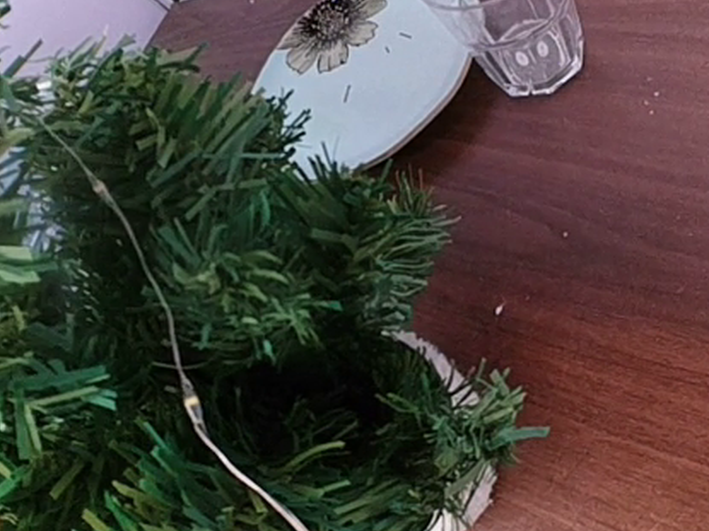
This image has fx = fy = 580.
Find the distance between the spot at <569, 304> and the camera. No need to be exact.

Roughly 28 centimetres.

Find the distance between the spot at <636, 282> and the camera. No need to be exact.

Roughly 26 centimetres.

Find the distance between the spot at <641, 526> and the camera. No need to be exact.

Roughly 22 centimetres.

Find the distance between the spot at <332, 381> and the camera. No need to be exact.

Roughly 13 centimetres.

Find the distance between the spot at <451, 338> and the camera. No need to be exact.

Roughly 31 centimetres.

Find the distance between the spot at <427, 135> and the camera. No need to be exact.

Roughly 37 centimetres.

